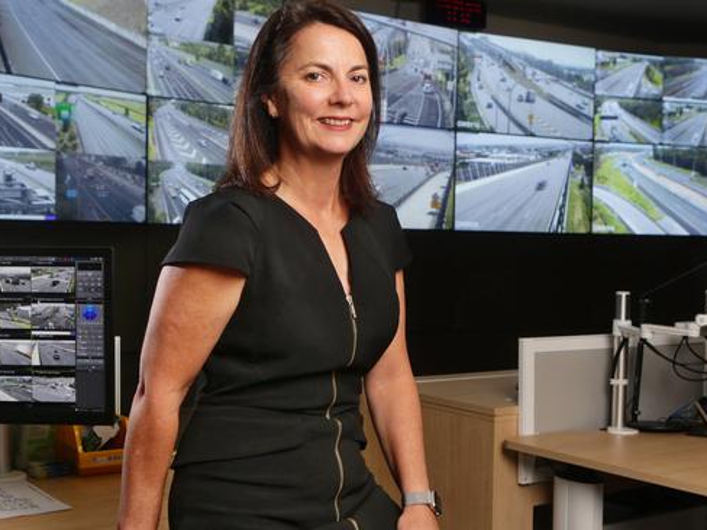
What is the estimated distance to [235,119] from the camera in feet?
4.39

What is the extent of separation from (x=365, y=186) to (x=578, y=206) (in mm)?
3000

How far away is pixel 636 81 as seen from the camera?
4.51m

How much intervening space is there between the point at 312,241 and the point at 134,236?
6.35ft

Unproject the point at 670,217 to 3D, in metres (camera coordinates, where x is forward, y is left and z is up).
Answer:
(4.54, -1.56, 0.23)

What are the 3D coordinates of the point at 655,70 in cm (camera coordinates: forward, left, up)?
(457, -149, 96)

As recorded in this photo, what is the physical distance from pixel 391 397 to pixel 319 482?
0.90 feet

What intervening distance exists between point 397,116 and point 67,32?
4.60 feet

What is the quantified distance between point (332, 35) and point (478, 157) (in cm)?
277

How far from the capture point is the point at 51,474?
6.78 ft

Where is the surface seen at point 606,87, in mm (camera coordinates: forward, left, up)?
(4404, -1206, 847)

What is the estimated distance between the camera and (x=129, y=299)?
311 cm

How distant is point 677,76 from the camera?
4.62 m

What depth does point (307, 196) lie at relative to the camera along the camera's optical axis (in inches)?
53.4

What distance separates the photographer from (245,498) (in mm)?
1240

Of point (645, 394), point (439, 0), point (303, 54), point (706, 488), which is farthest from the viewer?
point (439, 0)

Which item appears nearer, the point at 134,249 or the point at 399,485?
the point at 399,485

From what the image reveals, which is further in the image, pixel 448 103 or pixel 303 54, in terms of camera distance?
pixel 448 103

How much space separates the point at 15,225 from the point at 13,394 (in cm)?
100

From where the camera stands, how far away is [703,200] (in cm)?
463

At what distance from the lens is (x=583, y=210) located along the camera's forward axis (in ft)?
14.2

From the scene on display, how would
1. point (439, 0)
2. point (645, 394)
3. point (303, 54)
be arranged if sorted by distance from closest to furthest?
1. point (303, 54)
2. point (645, 394)
3. point (439, 0)

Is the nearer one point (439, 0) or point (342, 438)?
point (342, 438)
